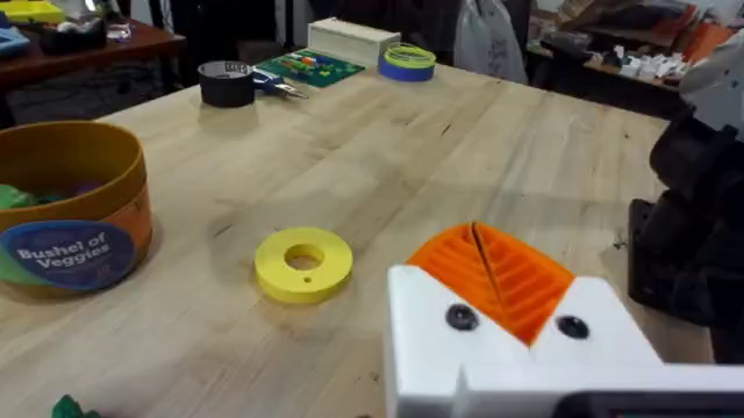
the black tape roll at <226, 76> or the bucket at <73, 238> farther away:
The black tape roll
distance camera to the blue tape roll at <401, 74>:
86.0 cm
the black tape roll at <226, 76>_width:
8.0 cm
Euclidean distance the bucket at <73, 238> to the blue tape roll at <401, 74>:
69.0 cm
